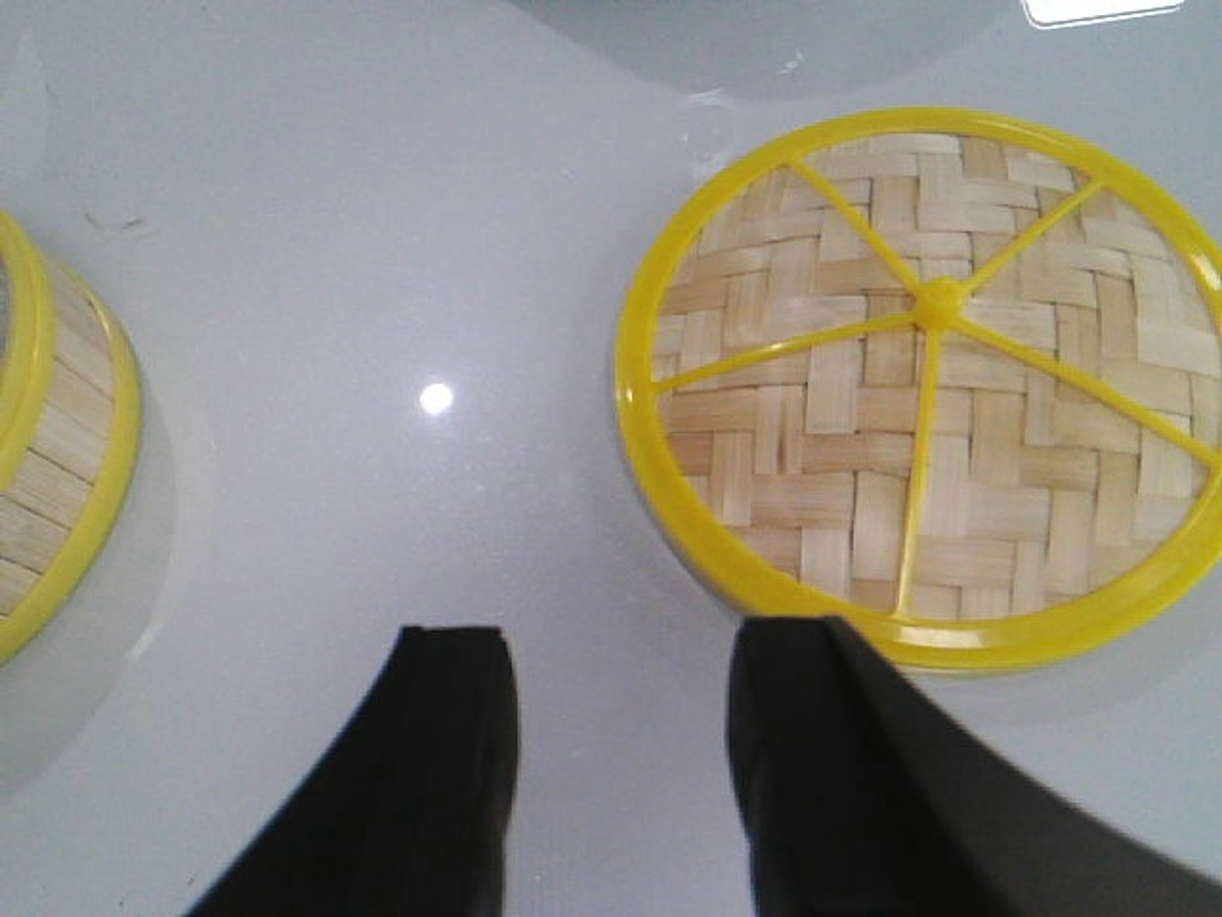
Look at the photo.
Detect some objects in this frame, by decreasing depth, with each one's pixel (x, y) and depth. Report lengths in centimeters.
1. yellow woven bamboo basket: [69, 407]; 34.1 cm
2. yellow woven bamboo lid: [946, 383]; 30.7 cm

